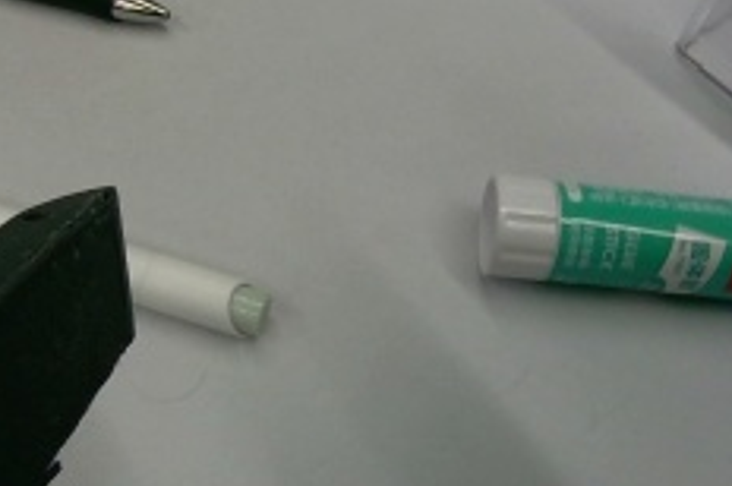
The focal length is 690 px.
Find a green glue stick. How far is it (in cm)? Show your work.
Pixel: (645, 241)
Endpoints: (640, 287), (649, 193)
Apparent size = sqrt((649 - 640)**2 + (287 - 193)**2) = 94 px
Physical size ~ 2.3 cm
Depth = focal length * physical size / apparent size = 690 * 2.3 / 94 = 16.9 cm
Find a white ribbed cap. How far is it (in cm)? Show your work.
Pixel: (522, 203)
Endpoints: (519, 178), (519, 276)
Apparent size = 276 - 178 = 98 px
Physical size ~ 2.3 cm
Depth = focal length * physical size / apparent size = 690 * 2.3 / 98 = 16.2 cm
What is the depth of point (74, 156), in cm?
18.4
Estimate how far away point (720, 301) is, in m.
0.179
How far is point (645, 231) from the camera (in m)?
0.161
